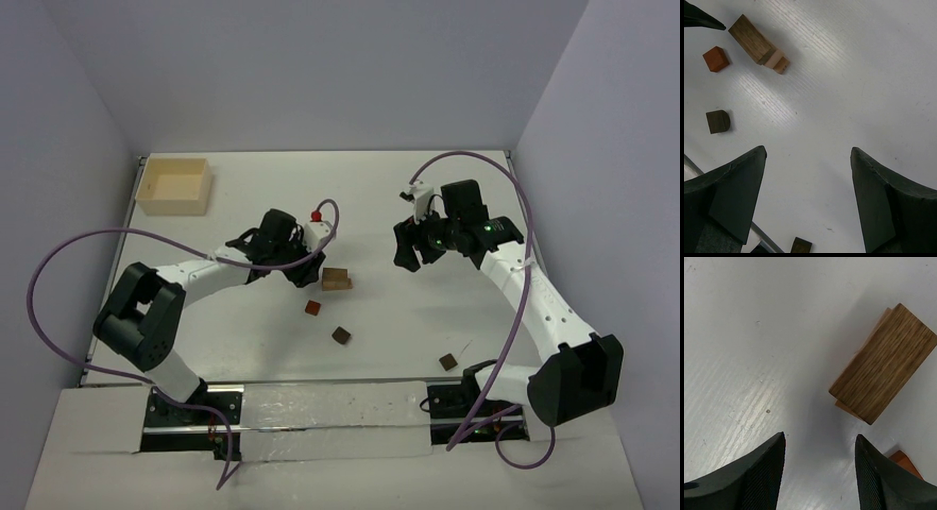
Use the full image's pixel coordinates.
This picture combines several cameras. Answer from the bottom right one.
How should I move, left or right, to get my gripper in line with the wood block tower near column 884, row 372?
To bring the tool in line with the wood block tower near column 884, row 372, nudge it right.
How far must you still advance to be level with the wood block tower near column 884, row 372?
Ignoring sideways offset, the wood block tower near column 884, row 372 is ahead of the fingertips along the approach axis by 20 millimeters.
